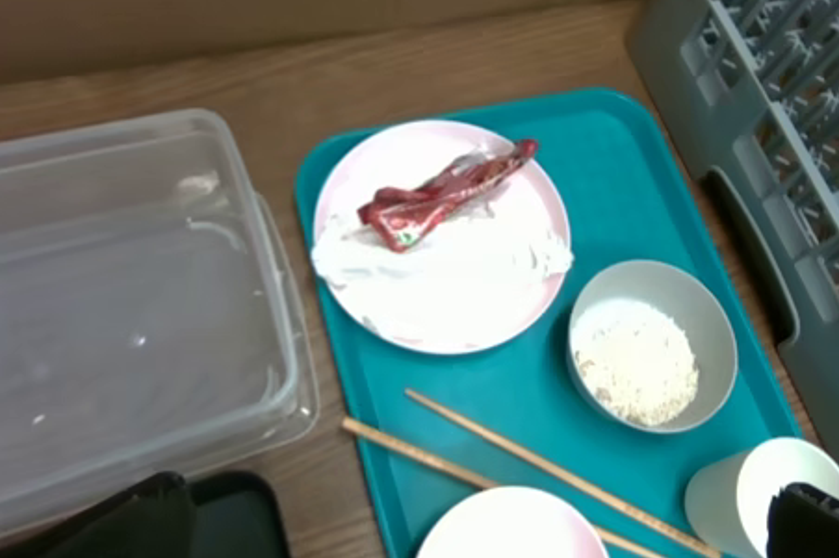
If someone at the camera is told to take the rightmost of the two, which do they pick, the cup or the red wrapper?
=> the cup
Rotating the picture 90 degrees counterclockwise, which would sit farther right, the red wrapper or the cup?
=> the cup
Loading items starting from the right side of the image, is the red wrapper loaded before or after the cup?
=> after
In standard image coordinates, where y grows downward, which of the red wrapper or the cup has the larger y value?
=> the cup
